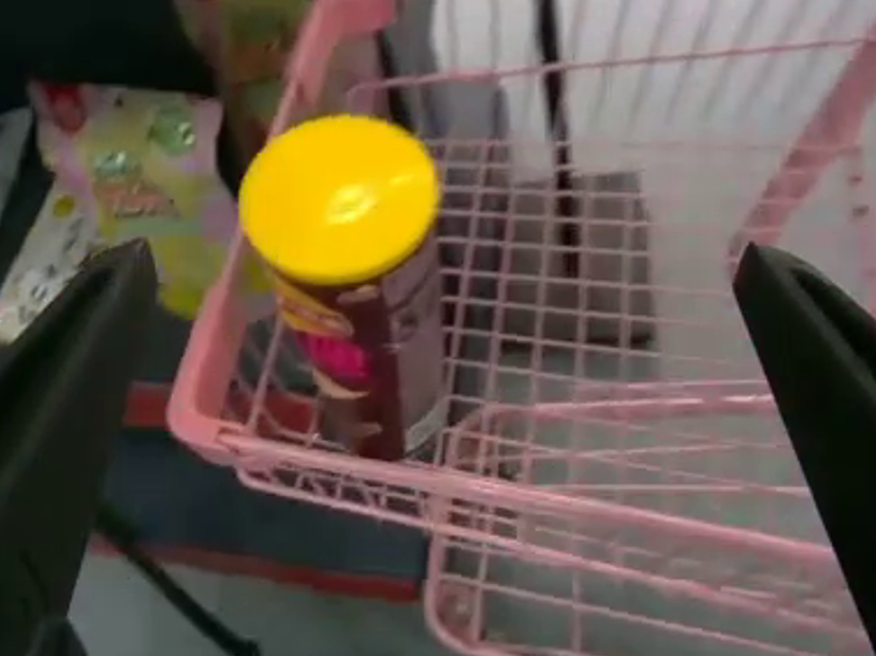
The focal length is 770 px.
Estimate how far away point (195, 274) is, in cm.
59.4
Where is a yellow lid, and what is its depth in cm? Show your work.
Location: (339, 193)
Edge pixels: (244, 201), (439, 201)
Apparent span = 439 - 244 = 195 px
Actual span ≈ 7.1 cm
Distance from the camera = focal length · actual span / apparent span = 770 · 7.1 / 195 = 28.0 cm
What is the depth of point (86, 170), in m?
0.564
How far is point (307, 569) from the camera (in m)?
0.942
